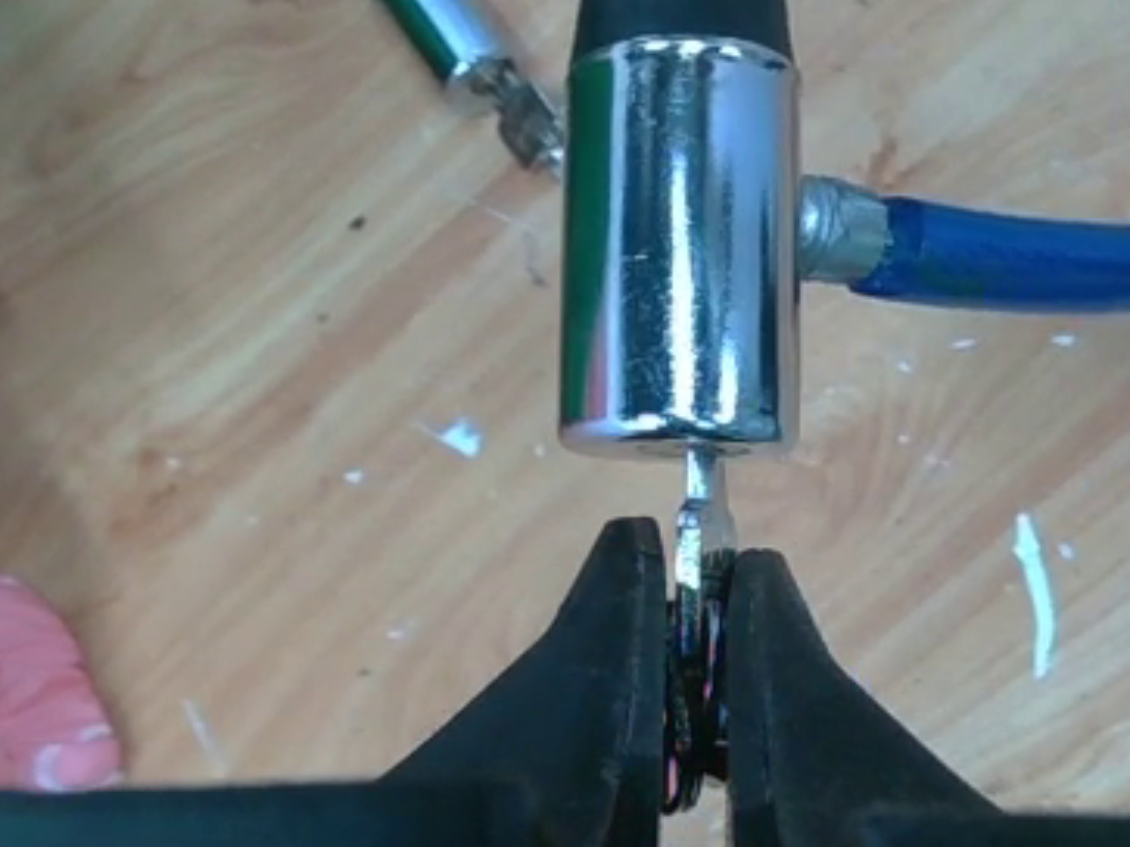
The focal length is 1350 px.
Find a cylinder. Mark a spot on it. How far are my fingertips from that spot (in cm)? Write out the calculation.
Where the fingertips would meet: at (702, 573), depth ~ 14.9 cm
Cylinder: at (680, 104), depth ~ 12.3 cm
Forward = object depth - fingertip depth = 12.3 - 14.9 = -2.6 cm
Right of the fingertips ~ -0.2 cm
Down from the fingertips ~ -4.6 cm
Distance = sqrt(forward**2 + right**2 + down**2) = sqrt((-2.6)**2 + (-0.2)**2 + (-4.6)**2) = 5.3 cm
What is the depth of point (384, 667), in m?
0.311
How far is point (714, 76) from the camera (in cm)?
12.4
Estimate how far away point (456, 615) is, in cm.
31.0
